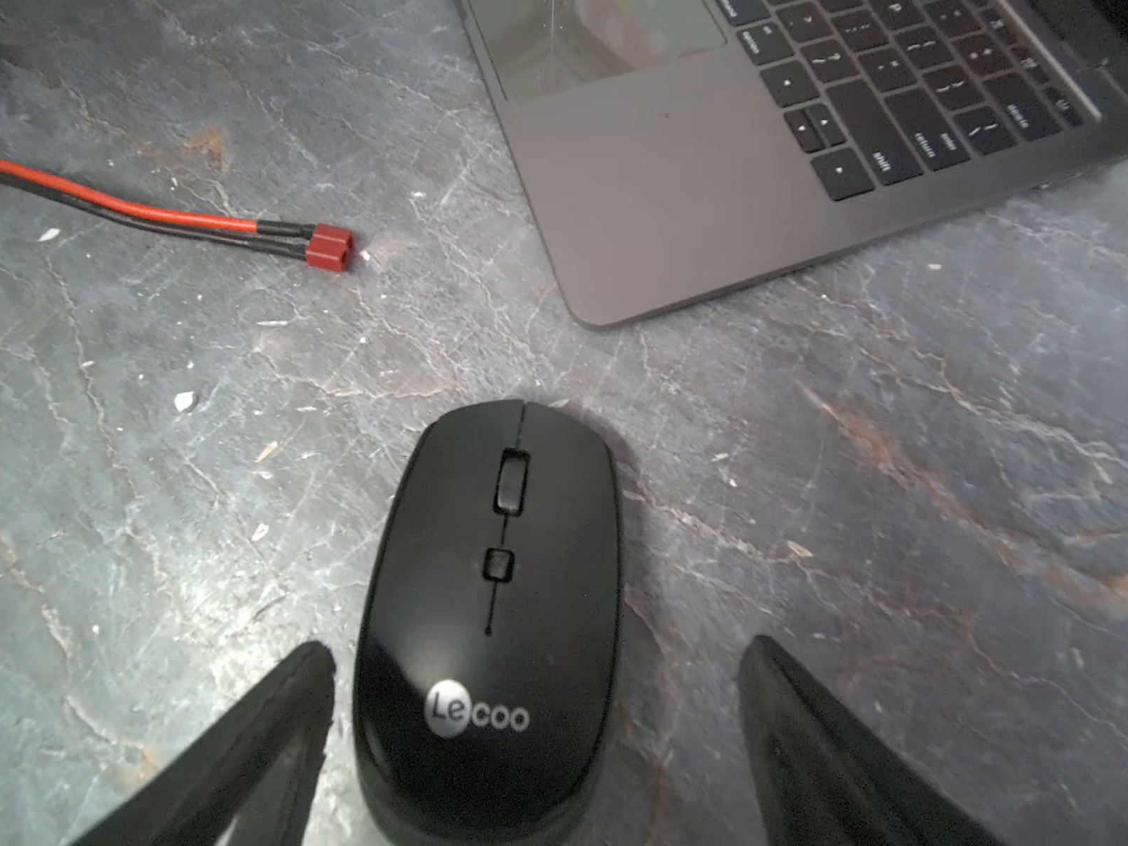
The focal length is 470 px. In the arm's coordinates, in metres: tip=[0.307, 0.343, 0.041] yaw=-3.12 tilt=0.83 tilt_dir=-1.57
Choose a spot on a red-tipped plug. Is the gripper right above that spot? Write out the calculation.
Red-tipped plug: pixel (328, 249)
Spot straight below the gripper: (536, 677)
Gap right in the picture ~ -0.067 m
Gap up in the picture ~ 0.111 m
Picture right, in the arm's axes = (cos(yaw), sin(yaw)) = (cos(-3.12), sin(-3.12)) = (-1.000, -0.022)
Picture up, in the arm's axes = (-sin(yaw), cos(yaw)) = (0.022, -1.000)
Move = gap right * picture right + gap up * picture up = -0.067 * (-1.000, -0.022) + 0.111 * (0.022, -1.000) = (0.069, -0.110) m
Goal = tip + move = (0.307, 0.343) + (0.069, -0.110) = (0.376, 0.233) m
Distance to move = sqrt(0.069**2 + (-0.110)**2) = 0.130 m
Lined up (within 0.02 m)? 0.130 >= 0.02, so no
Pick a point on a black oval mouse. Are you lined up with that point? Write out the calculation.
Black oval mouse: pixel (490, 586)
Spot straight below the gripper: (536, 677)
Gap right in the picture ~ -0.011 m
Gap up in the picture ~ 0.017 m
Picture right, in the arm's axes = (cos(yaw), sin(yaw)) = (cos(-3.12), sin(-3.12)) = (-1.000, -0.022)
Picture up, in the arm's axes = (-sin(yaw), cos(yaw)) = (0.022, -1.000)
Move = gap right * picture right + gap up * picture up = -0.011 * (-1.000, -0.022) + 0.017 * (0.022, -1.000) = (0.011, -0.017) m
Goal = tip + move = (0.307, 0.343) + (0.011, -0.017) = (0.318, 0.326) m
Distance to move = sqrt(0.011**2 + (-0.017)**2) = 0.02025 m
Lined up (within 0.02 m)? 0.02025 >= 0.02, so no
